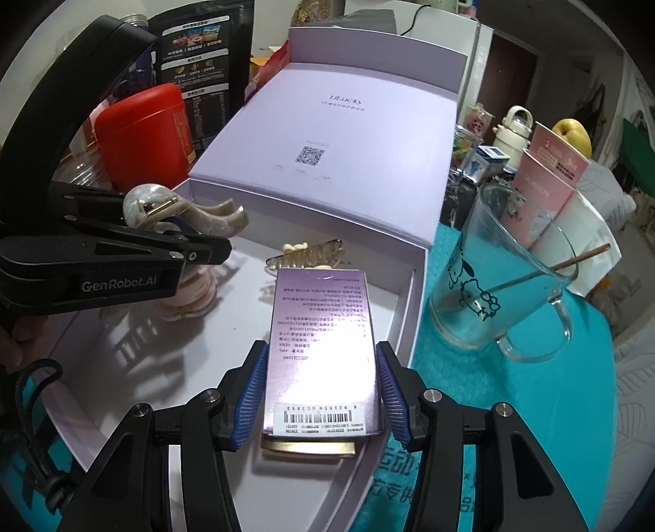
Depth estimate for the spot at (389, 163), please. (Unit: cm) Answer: ~18cm
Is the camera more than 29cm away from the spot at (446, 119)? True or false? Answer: false
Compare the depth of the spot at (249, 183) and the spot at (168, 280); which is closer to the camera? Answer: the spot at (168, 280)
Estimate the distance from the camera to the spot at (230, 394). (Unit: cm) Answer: ~8cm
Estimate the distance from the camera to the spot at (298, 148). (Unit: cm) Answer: ~19cm
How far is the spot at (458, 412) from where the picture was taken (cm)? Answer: ~6cm
